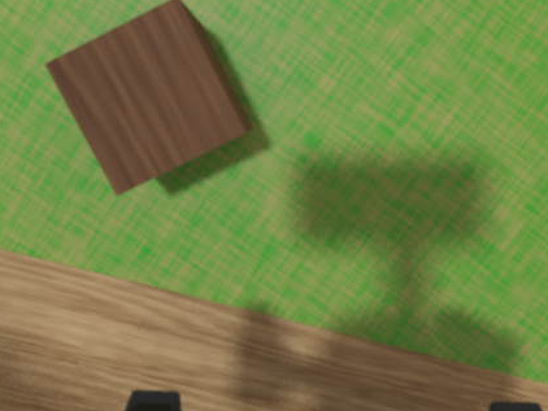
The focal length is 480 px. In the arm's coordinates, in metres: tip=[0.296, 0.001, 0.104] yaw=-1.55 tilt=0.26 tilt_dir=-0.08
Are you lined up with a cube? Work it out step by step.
Cube: pixel (149, 95)
Going straight down, the gripper lands at: (306, 263)
Error right in the picture: about -0.049 m
Error up in the picture: about 0.061 m
Picture right, in the arm's axes = (cos(yaw), sin(yaw)) = (cos(-1.55), sin(-1.55)) = (0.021, -1.000)
Picture up, in the arm's axes = (-sin(yaw), cos(yaw)) = (1.000, 0.021)
Move = error right * picture right + error up * picture up = -0.049 * (0.021, -1.000) + 0.061 * (1.000, 0.021) = (0.060, 0.050) m
New position = tip + move = (0.296, 0.001) + (0.060, 0.050) = (0.356, 0.051) m
Distance to move = sqrt(0.060^2 + 0.050^2) = 0.078 m
Lined up (within 0.02 m)? 0.078 >= 0.02, so no
